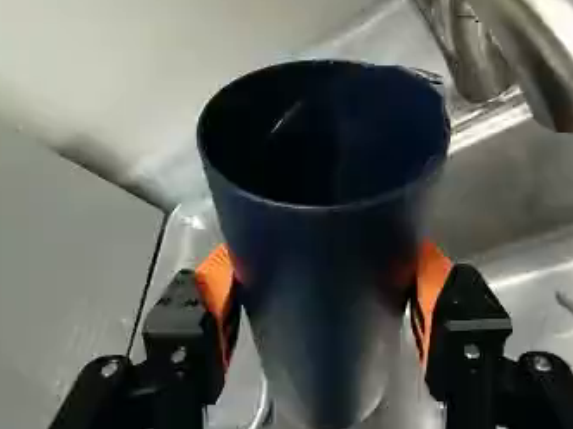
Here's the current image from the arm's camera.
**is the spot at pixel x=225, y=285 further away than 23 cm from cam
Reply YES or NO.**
NO.

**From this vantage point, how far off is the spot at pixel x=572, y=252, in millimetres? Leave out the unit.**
436

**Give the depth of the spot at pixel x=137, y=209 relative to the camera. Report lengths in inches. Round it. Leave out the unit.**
24

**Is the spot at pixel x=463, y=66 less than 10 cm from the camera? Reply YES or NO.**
NO.

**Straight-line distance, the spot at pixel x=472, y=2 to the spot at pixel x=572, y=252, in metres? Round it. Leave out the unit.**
0.39

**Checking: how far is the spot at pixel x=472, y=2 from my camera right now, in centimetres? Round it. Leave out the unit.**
16

